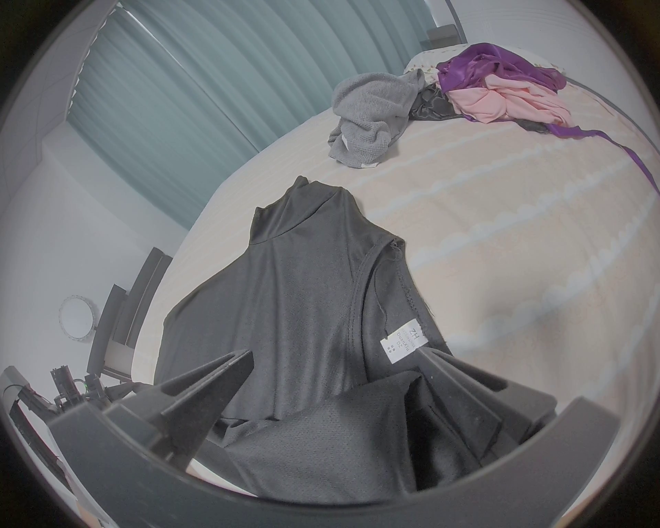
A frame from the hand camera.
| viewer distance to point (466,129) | 199 mm |
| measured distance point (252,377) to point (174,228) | 2732 mm |
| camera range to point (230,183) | 920 mm |
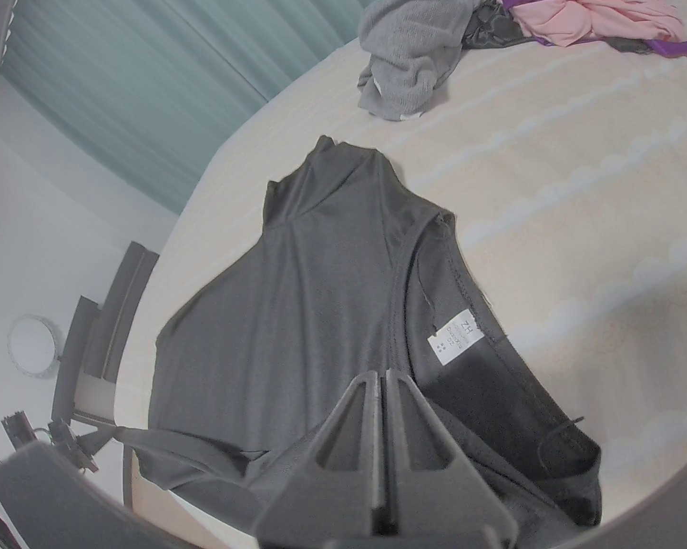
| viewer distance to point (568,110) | 129 mm |
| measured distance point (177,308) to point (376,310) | 491 mm |
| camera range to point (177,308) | 485 mm |
